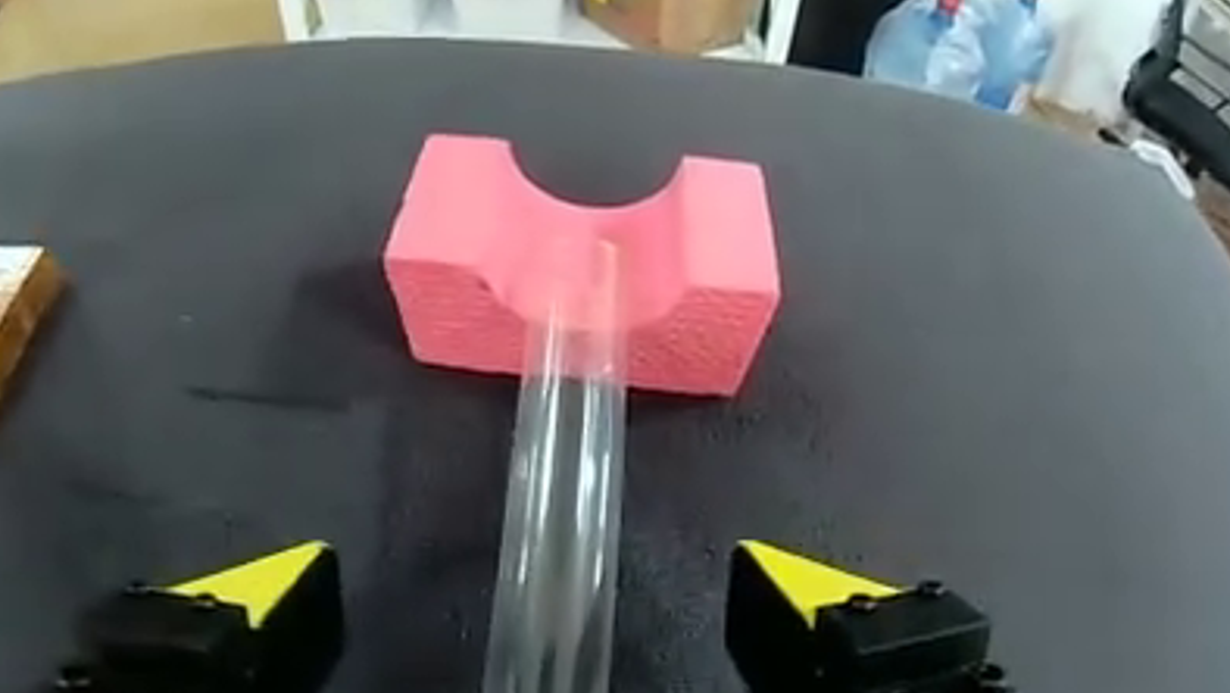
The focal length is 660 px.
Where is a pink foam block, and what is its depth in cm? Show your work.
Location: (476, 245)
Endpoints: (389, 245), (777, 284)
Size in pixels = √((777 − 389)² + (284 − 245)²) = 390 px
Real size ≈ 7.9 cm
Depth = focal length × real size / size in pixels = 660 × 7.9 / 390 = 13.4 cm
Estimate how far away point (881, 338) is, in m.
0.17
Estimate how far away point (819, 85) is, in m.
0.25
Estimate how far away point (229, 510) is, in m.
0.13
